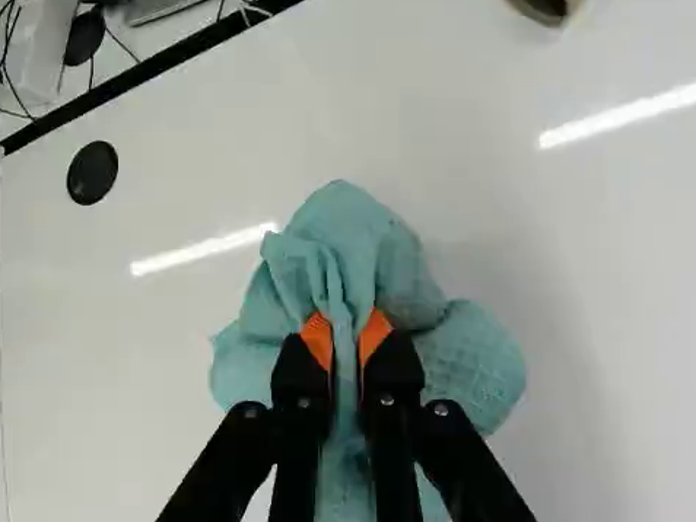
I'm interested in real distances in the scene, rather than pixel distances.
What's the spatial distance between the spot at [613, 439] and the spot at [385, 15]? -> 44.5 centimeters
What's the spatial distance between the spot at [126, 99] and the spot at [139, 25]? -> 10.8 centimeters
What's the spatial distance between the spot at [264, 408] and the spot at [48, 0]? -> 66.2 centimeters
